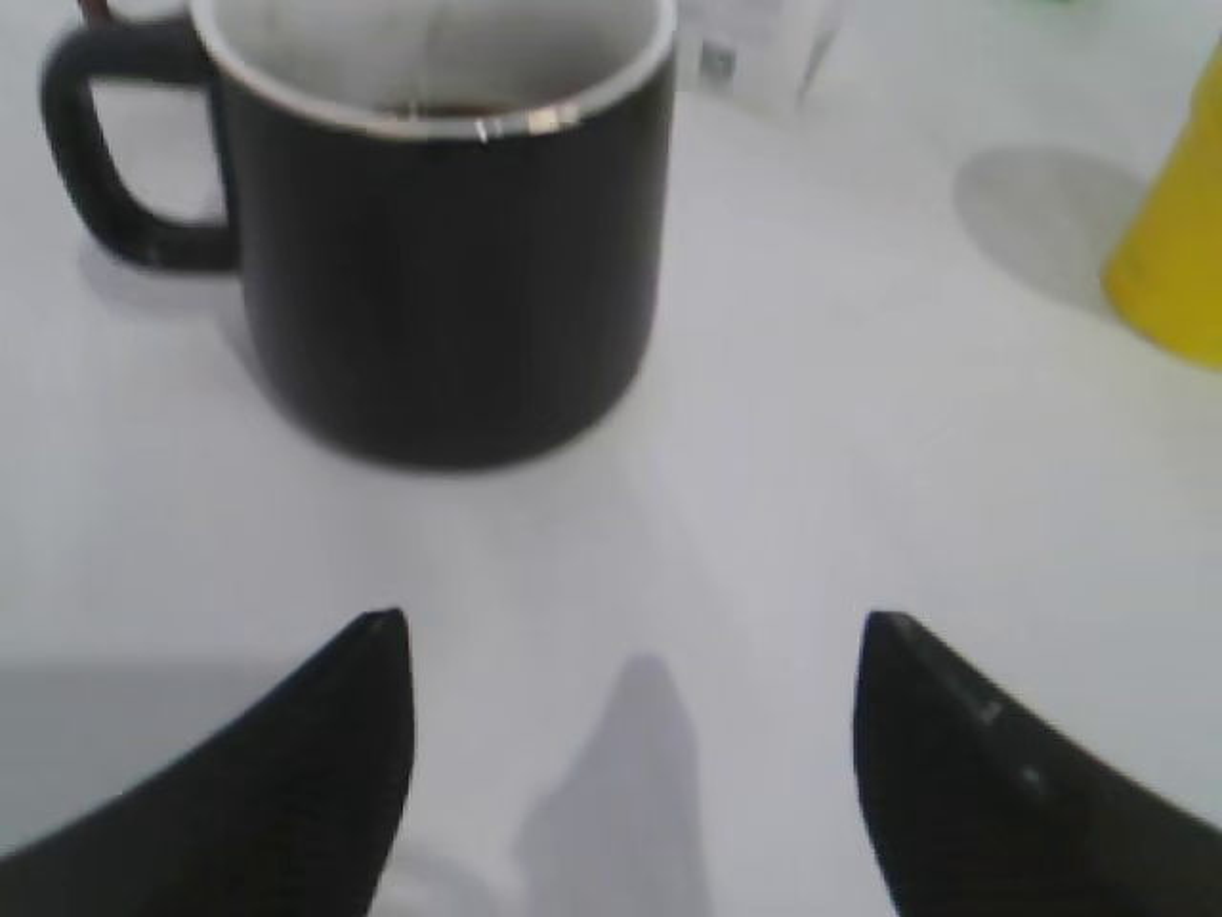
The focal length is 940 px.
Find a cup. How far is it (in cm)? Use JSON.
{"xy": [443, 167], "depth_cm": 14.2}
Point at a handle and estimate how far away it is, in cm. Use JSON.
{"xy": [159, 52], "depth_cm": 16.3}
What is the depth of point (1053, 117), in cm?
30.7
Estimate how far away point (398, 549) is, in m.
0.188
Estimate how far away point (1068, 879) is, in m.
0.068
